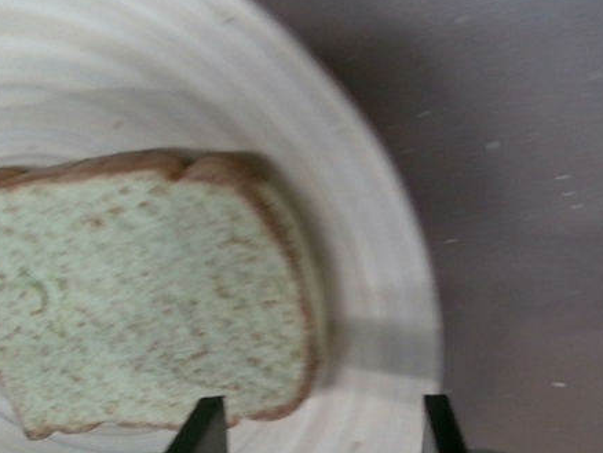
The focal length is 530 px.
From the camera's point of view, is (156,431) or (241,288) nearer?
(241,288)

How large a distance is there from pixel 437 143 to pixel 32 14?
0.453 ft

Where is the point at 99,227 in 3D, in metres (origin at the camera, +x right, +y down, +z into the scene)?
(-0.067, 0.000, 0.185)

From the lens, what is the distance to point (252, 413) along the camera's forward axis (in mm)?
204

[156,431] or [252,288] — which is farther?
[156,431]

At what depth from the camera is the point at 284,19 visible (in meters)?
0.185

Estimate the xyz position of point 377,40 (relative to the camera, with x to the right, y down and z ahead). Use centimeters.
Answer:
(2.6, -6.4, 18.0)

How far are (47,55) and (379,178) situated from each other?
0.385 feet

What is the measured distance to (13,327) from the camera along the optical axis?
21.2 centimetres

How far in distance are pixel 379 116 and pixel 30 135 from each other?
4.95 inches

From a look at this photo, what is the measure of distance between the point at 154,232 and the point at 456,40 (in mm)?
119

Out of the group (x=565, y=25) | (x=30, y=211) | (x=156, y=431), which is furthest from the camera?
(x=156, y=431)

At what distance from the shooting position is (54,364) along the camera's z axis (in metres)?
0.215

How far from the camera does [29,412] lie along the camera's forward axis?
230 millimetres

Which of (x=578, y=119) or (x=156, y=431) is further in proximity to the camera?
(x=156, y=431)

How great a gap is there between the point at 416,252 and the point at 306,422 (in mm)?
93

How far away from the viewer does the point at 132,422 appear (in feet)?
0.723

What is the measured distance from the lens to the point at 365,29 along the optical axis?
7.09 inches

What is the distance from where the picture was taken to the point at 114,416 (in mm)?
220

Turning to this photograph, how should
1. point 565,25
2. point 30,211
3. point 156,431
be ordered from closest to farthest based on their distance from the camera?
1. point 565,25
2. point 30,211
3. point 156,431

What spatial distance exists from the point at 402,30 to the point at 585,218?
0.095m

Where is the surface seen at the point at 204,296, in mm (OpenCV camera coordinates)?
(-33, 24, 186)

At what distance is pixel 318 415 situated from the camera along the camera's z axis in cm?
21.0
